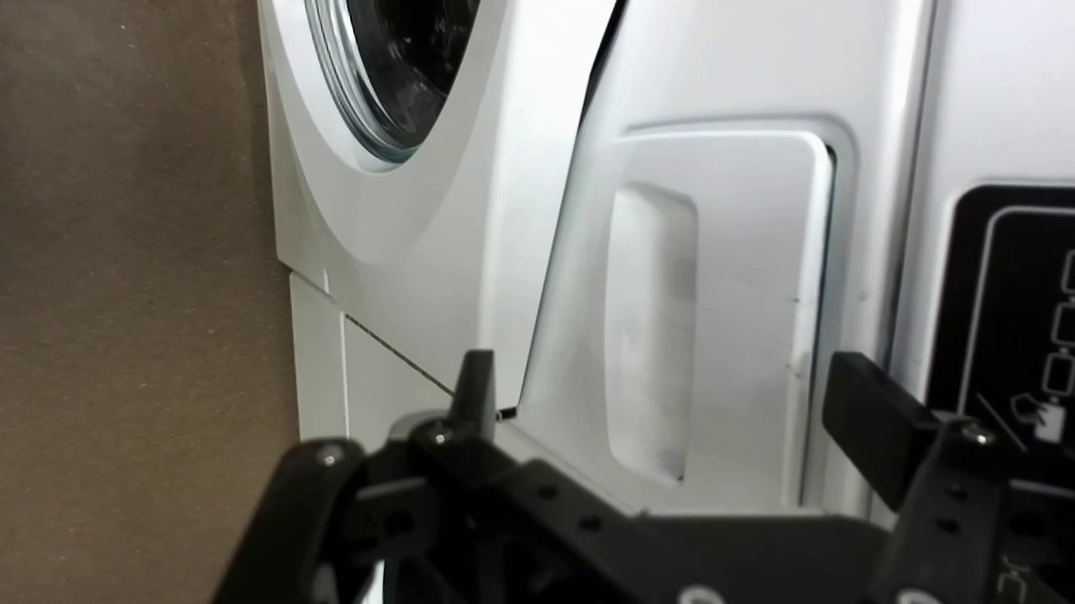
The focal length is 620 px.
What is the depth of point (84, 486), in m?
0.758
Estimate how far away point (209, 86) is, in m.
0.750
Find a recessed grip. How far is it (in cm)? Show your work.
Location: (651, 336)
Opposite edges: (643, 475), (655, 188)
Span in pixels = √((655 − 643)² + (475 − 188)²) = 287 px
Physical span ≈ 11.1 cm
Distance = focal length × physical span / span in pixels = 620 × 11.1 / 287 = 24.0 cm
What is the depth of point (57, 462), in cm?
73.9
